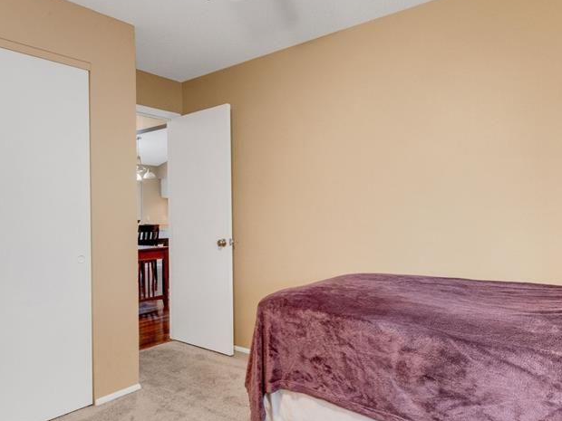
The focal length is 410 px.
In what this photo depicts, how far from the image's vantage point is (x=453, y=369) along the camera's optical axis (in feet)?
4.83

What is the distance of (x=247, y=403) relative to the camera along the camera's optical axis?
248cm

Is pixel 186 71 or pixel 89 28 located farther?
pixel 186 71

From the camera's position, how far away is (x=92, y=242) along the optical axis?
2551 mm

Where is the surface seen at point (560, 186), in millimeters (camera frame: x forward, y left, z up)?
(2077, -1451, 122)

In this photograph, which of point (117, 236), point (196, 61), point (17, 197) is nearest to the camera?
point (17, 197)

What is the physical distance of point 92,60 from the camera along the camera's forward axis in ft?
8.44

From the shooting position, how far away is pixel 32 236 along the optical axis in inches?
90.6

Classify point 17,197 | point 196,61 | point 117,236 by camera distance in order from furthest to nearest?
point 196,61 → point 117,236 → point 17,197

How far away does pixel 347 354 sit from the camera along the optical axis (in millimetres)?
1751

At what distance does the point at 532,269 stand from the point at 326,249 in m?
1.30

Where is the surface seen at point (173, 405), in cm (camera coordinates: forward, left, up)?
(250, 66, -119)

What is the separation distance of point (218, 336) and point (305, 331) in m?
1.75

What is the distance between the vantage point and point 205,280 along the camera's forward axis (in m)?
3.54

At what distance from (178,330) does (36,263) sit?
1749 millimetres

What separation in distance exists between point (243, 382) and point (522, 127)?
2370 mm

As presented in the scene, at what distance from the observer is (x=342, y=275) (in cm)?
268

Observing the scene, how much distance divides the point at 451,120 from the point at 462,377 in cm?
154

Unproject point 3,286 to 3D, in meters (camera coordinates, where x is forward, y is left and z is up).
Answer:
(2.19, 1.48, -0.41)

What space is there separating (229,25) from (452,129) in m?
1.61

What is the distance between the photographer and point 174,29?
280 centimetres

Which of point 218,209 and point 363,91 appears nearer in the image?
point 363,91

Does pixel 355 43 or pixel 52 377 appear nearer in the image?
pixel 52 377
